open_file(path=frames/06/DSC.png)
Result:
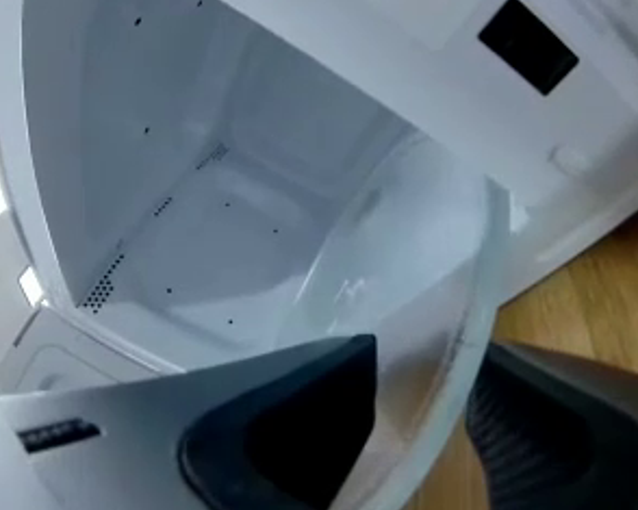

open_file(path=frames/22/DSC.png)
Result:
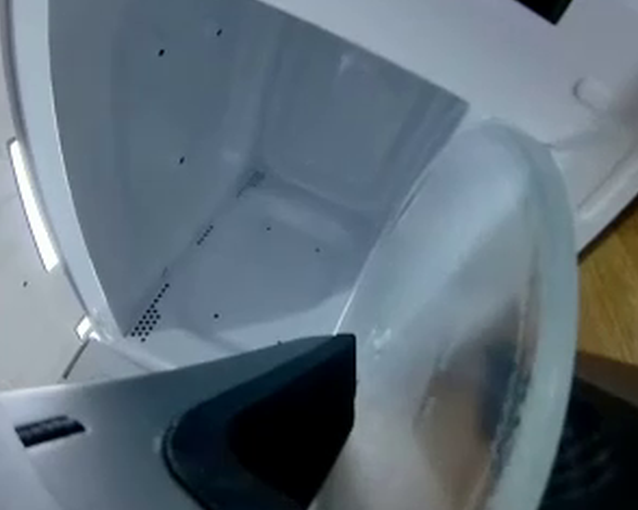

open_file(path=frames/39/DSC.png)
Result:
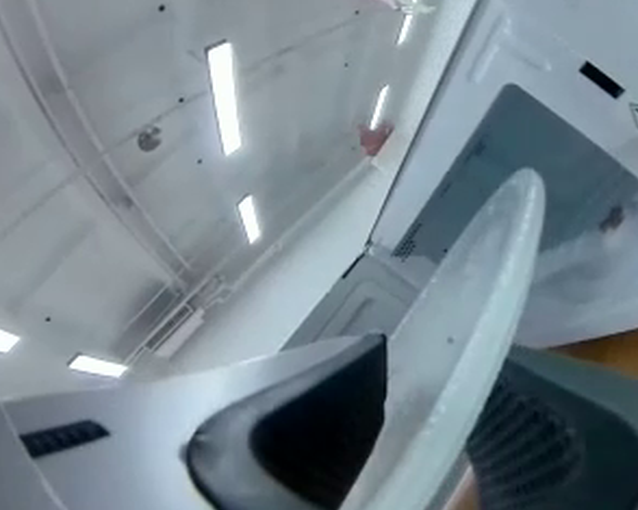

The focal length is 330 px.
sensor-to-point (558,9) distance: 67 mm
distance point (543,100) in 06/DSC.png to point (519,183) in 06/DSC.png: 25 mm
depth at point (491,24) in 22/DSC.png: 52 mm
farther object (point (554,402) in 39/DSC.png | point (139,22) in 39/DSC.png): point (139,22) in 39/DSC.png
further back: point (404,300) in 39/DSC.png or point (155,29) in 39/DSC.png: point (155,29) in 39/DSC.png
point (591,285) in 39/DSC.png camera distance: 248 mm
